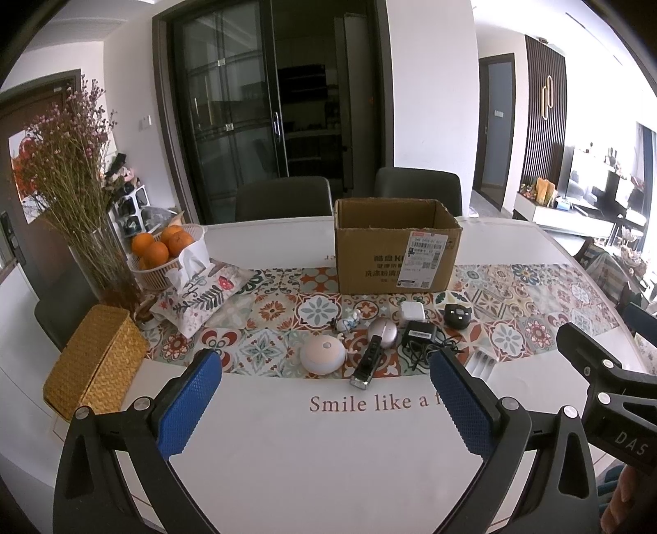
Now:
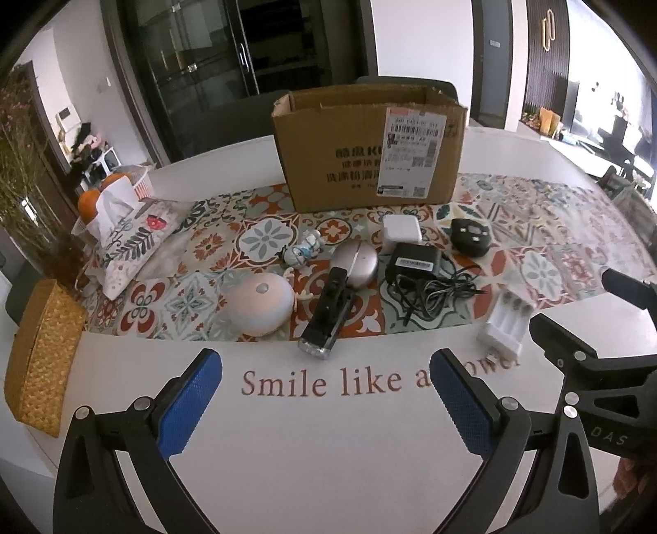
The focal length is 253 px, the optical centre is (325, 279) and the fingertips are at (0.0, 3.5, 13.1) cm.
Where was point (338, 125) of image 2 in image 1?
[379, 241]
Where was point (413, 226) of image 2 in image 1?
[420, 309]
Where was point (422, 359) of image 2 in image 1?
[423, 390]
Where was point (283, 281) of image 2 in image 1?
[338, 341]
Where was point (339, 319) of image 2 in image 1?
[375, 366]
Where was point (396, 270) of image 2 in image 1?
[409, 338]
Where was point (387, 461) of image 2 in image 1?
[403, 448]
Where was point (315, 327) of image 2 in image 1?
[360, 370]
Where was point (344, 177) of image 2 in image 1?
[376, 274]
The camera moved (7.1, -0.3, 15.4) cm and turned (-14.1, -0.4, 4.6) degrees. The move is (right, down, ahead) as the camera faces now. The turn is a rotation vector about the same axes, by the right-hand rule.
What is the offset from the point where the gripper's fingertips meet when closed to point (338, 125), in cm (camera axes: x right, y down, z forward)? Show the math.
Same point in image 1: (379, 241)
Lens distortion: too large to triangulate
Estimated depth ≈ 24.4 cm
Right of the camera ≈ 1.5 cm
Down from the camera ≈ -17.2 cm
Offset = (right, down, depth) - fingertips = (1.5, -17.2, 24.4) - (0.0, 3.5, 13.1) = (1.5, -20.7, 11.3) cm
Between the fingers? no
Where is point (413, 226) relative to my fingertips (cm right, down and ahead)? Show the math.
Same point in image 1: (420, 309)
Lens distortion: too large to triangulate
Estimated depth ≈ 27.6 cm
Right of the camera ≈ 10.2 cm
Down from the camera ≈ -6.2 cm
Offset = (right, down, depth) - fingertips = (10.2, -6.2, 27.6) - (0.0, 3.5, 13.1) = (10.2, -9.7, 14.5) cm
Between the fingers? no
